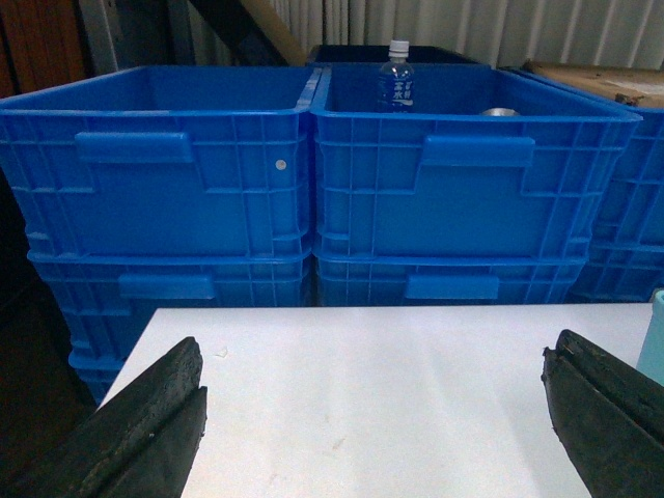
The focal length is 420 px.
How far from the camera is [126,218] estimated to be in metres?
0.43

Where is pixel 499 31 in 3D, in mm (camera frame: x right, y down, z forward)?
(666, -961, 1753)

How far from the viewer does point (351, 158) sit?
40.6 cm

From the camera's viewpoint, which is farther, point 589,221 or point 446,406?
point 589,221

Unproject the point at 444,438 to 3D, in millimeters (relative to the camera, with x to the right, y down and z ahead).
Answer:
(82, 143, 332)

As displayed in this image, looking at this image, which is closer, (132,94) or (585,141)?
(585,141)

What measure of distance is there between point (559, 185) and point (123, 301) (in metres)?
0.49

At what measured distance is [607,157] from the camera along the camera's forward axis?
411 mm

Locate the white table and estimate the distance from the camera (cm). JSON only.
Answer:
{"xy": [374, 394], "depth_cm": 37.0}

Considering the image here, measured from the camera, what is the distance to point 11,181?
1.374 ft

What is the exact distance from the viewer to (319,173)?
43.1 centimetres

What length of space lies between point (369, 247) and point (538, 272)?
197 millimetres

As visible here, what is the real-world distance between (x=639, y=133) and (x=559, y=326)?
0.718 ft

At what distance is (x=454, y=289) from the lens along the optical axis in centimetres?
47.4

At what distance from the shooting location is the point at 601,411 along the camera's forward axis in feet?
0.26

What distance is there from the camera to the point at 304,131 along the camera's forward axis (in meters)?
0.40

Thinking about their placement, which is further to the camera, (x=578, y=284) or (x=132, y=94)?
(x=132, y=94)

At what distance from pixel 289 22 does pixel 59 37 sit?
1107 millimetres
